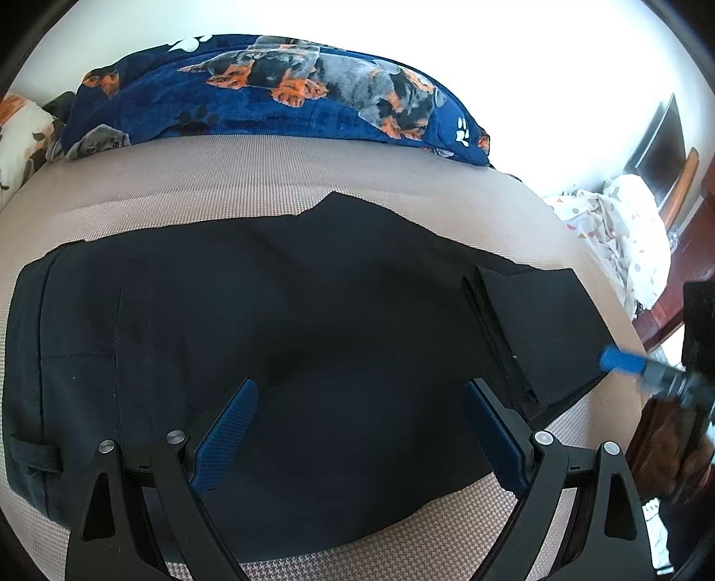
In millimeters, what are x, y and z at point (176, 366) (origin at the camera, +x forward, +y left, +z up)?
(131, 101, -35)

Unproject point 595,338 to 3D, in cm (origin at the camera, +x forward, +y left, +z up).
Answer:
(24.8, -29.4, -4.1)

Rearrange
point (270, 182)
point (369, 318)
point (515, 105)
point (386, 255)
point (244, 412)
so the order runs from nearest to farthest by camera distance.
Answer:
point (244, 412), point (369, 318), point (386, 255), point (270, 182), point (515, 105)

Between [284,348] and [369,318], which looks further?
[369,318]

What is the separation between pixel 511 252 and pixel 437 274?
0.189 metres

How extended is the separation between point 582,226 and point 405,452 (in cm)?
104.4

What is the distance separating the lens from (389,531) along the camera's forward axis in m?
0.119

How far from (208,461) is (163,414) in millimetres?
77

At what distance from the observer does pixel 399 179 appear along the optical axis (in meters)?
0.370

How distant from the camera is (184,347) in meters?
0.139

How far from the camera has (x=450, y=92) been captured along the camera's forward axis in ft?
1.542

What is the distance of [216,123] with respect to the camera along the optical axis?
1.060 ft

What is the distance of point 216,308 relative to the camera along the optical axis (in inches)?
6.20

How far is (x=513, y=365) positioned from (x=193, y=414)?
0.736ft

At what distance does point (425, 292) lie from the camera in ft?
0.737

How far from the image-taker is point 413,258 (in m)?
0.244
